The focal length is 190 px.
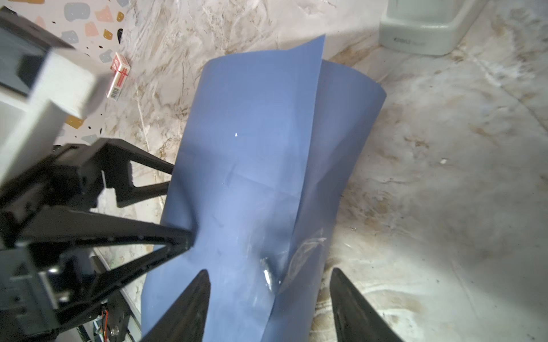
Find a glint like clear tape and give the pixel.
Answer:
[307, 251]

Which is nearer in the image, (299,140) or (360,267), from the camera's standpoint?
(299,140)

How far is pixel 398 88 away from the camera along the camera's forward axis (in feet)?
0.49

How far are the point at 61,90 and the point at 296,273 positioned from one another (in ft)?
0.53

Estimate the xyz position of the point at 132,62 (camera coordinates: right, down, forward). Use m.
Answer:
(-0.322, -0.234, 0.448)

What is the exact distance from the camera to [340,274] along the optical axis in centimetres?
8.7

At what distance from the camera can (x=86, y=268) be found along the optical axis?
0.12 metres

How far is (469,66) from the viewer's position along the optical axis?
12.8 cm

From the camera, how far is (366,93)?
0.11m

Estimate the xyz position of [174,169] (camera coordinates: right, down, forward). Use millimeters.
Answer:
(-84, 0, 170)

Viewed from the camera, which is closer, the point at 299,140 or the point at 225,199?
the point at 299,140

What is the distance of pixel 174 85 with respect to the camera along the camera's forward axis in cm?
33.2

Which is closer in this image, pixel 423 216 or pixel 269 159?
pixel 269 159

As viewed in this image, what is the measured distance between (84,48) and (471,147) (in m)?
0.78

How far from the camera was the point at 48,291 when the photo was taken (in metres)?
0.10

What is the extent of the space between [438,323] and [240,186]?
0.496 ft

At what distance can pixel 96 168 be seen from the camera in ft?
0.52

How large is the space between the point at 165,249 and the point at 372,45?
22.4 cm
